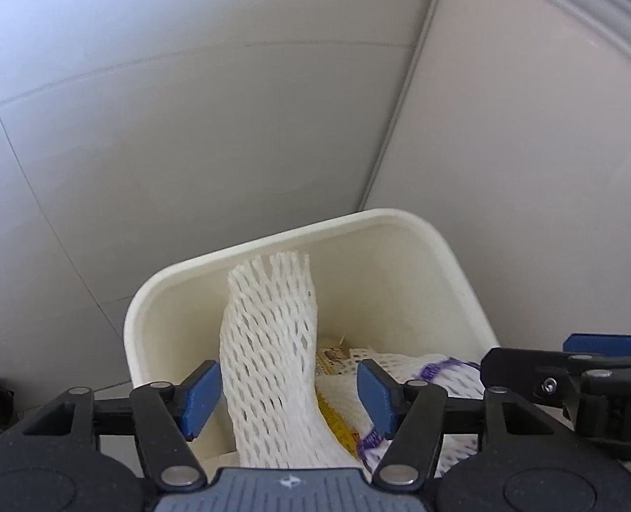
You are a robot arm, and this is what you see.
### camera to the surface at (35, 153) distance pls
about 169 mm

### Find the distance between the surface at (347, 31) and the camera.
about 221 mm

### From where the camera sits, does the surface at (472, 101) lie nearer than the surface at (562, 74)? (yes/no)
no

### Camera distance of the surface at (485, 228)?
about 233 mm

